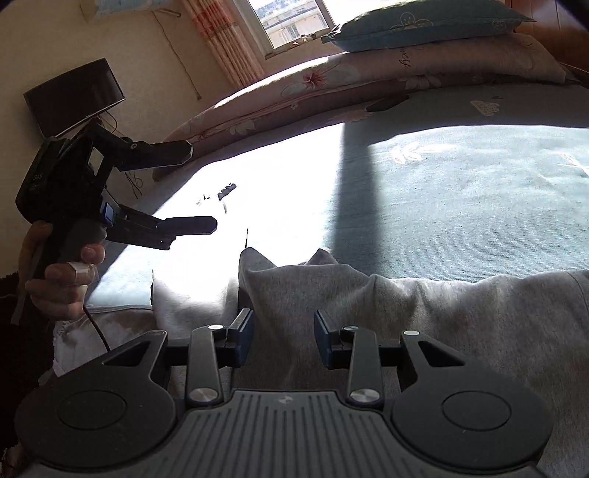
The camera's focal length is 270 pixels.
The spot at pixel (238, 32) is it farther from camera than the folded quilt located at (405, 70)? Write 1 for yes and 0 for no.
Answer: 1
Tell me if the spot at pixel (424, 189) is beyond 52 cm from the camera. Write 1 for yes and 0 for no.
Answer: 0
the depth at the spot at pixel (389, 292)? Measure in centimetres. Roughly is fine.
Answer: I'd say 20 cm.
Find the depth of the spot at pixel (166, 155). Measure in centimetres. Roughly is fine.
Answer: Depth: 15 cm.
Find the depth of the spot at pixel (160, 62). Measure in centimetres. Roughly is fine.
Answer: The depth is 182 cm.
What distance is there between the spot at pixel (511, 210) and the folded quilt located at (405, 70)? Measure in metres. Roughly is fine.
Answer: ~0.70 m
